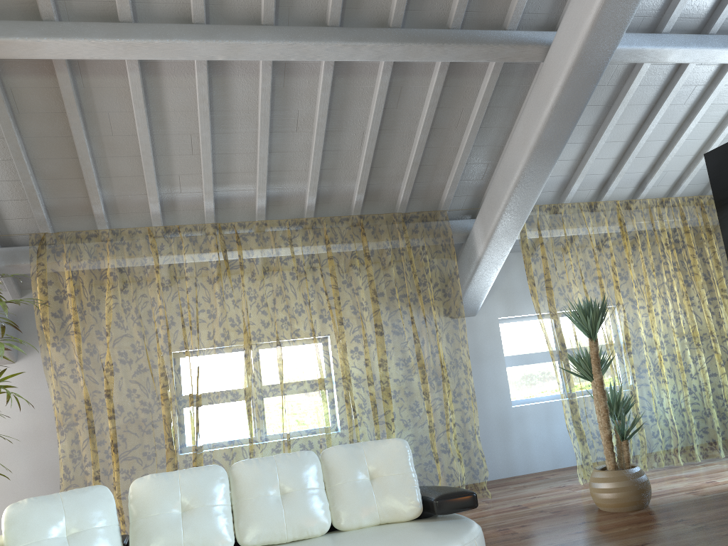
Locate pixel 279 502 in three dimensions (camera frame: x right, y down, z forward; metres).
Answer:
(-0.42, 1.14, 3.15)

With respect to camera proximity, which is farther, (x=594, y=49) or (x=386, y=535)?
(x=594, y=49)

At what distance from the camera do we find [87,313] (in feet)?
36.2

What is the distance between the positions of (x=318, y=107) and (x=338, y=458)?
2554 mm

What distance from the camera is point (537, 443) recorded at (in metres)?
6.48

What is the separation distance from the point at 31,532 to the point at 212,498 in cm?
79

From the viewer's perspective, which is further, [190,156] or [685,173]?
[685,173]

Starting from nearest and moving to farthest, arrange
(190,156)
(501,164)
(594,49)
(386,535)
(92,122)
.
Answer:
(386,535), (594,49), (92,122), (190,156), (501,164)

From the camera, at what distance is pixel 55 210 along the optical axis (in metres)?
4.96

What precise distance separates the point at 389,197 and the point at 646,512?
10.5ft

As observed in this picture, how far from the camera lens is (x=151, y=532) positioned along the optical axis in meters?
2.95

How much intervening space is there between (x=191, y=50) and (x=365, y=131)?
5.24ft

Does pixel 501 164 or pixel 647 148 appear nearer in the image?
pixel 501 164

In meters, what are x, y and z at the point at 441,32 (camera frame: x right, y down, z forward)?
(0.52, -1.63, 4.27)

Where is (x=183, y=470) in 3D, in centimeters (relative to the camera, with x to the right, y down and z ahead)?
(-91, 100, 317)

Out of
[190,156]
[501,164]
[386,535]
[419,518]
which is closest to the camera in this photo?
[386,535]

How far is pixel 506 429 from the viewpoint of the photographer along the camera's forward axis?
643cm

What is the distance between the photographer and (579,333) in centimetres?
1177

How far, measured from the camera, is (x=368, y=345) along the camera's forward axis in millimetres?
10687

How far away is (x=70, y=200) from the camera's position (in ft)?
16.1

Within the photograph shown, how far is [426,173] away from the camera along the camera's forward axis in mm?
5542

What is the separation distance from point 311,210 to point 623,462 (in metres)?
3.17

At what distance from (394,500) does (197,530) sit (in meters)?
0.98
